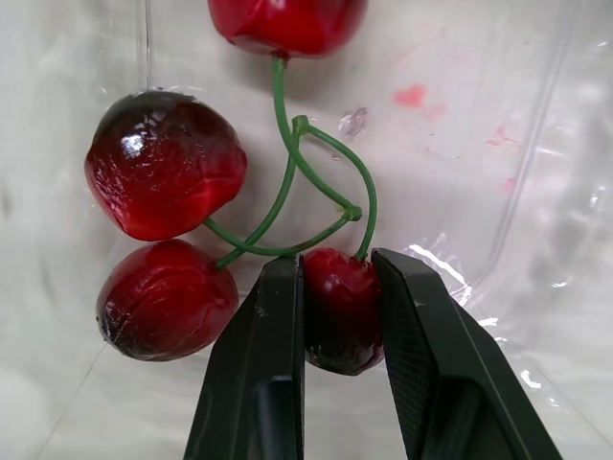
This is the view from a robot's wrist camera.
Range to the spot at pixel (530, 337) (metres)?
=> 0.127
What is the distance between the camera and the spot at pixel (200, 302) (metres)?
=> 0.085
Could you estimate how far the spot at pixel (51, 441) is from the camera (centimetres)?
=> 12.8
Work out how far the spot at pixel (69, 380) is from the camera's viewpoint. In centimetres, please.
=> 11.9
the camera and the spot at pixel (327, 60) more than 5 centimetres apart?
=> yes
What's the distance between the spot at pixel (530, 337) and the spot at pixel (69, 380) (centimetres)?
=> 15.5
